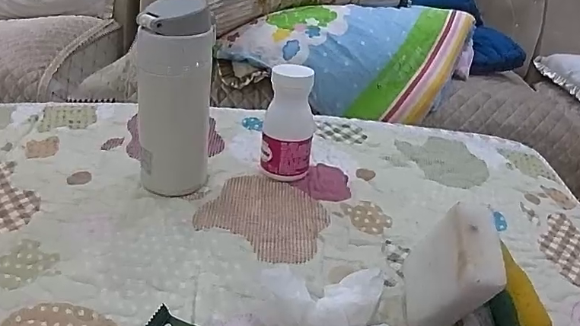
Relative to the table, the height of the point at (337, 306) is three centimetres.
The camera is twenty-four centimetres above the table.
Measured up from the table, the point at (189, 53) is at thirteen centimetres.
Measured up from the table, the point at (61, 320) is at zero centimetres.
